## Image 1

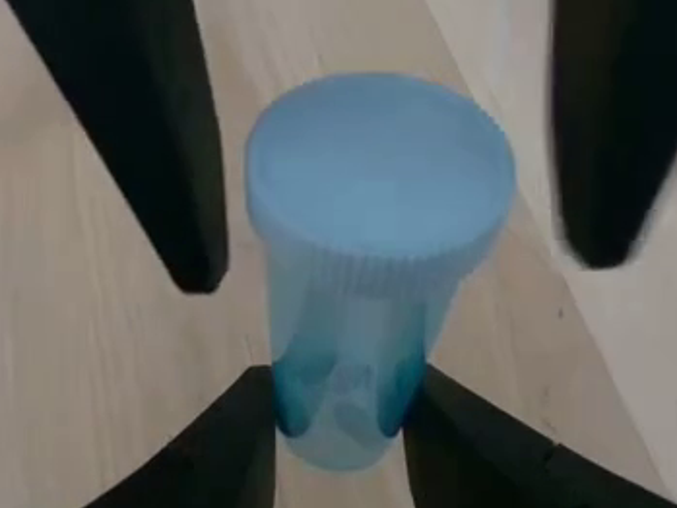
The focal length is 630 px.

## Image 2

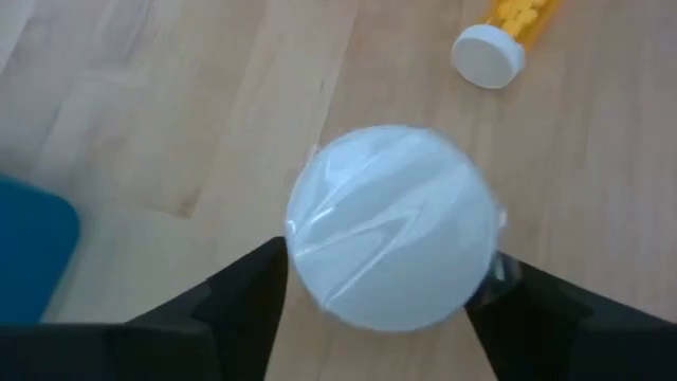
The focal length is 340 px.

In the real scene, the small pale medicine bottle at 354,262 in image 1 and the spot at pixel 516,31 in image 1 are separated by 21 cm, point to point.
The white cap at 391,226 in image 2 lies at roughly 7 cm from the camera.
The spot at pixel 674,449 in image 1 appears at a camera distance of 17 cm.
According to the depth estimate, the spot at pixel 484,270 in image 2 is 7 cm from the camera.
